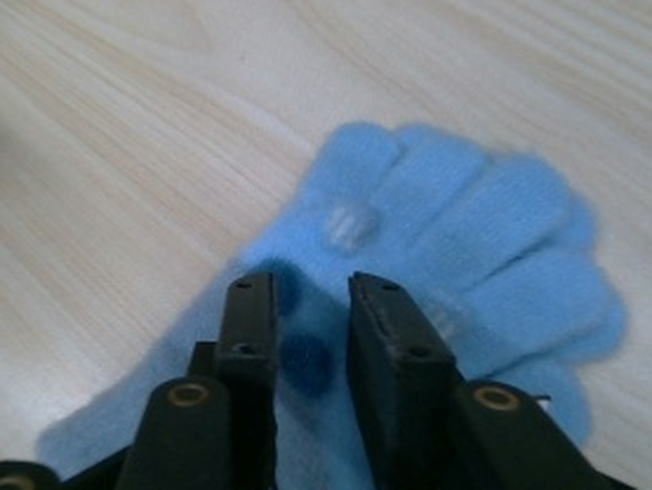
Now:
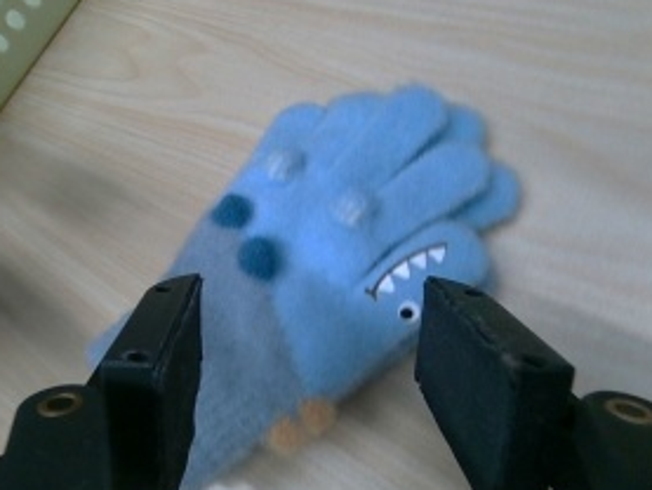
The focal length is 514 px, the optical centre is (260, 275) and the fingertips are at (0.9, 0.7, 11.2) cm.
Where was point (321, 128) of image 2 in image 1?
[399, 176]
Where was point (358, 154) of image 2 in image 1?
[452, 237]
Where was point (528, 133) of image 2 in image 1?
[643, 250]
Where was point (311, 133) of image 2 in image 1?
[385, 179]
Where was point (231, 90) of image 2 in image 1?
[261, 63]
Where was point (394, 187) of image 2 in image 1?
[489, 293]
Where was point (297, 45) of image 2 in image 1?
[361, 28]
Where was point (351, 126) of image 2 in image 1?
[442, 188]
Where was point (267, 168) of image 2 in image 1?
[330, 227]
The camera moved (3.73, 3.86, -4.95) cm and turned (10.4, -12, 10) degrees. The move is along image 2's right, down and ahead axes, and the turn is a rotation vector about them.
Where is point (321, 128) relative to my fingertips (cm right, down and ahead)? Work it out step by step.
Same point in image 1: (399, 176)
Lens distortion: small
Corrected for the turn = (399, 176) rotated by (-10.4, 12, -10) degrees = (505, 233)
Parallax in x = 505 - 321 = 184 px
Pixels from centre = 505 - 260 = 245 px
Depth = (focal length * move right - pixels from centre * move ahead) / parallax = (514 * 3.73 - 245 * (-4.95)) / 184 = (1917.22 - (-1212.75)) / 184 = 3129.97 / 184 = 17.0 cm
Right of the camera = (x - centre x) * depth / focal length = (321 - 260) * 17.0 / 514 = 2.0 cm
Down from the camera = (y - centre y) * depth / focal length = (128 - 275) * 17.0 / 514 = -4.9 cm
From the fingertips = (right, down, depth) - fingertips = (2.0, -4.9, 17.0) - (0.9, 0.7, 11.2) = (1.1, -5.6, 5.8) cm
Would closing now pinch that exact spot? no
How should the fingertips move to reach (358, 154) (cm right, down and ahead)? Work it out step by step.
Same point in image 1: (452, 237)
Lens distortion: small
Corrected for the turn = (452, 237) rotated by (-10.4, 12, -10) degrees = (584, 285)
Parallax in x = 584 - 358 = 226 px
Pixels from centre = 584 - 260 = 324 px
Depth = (focal length * move right - pixels from centre * move ahead) / parallax = (514 * 3.73 - 324 * (-4.95)) / 226 = (1917.22 - (-1603.8)) / 226 = 3521.02 / 226 = 15.6 cm
Right of the camera = (x - centre x) * depth / focal length = (358 - 260) * 15.6 / 514 = 3.0 cm
Down from the camera = (y - centre y) * depth / focal length = (154 - 275) * 15.6 / 514 = -3.7 cm
From the fingertips = (right, down, depth) - fingertips = (3.0, -3.7, 15.6) - (0.9, 0.7, 11.2) = (2.1, -4.4, 4.4) cm
Would closing now pinch that exact spot? no
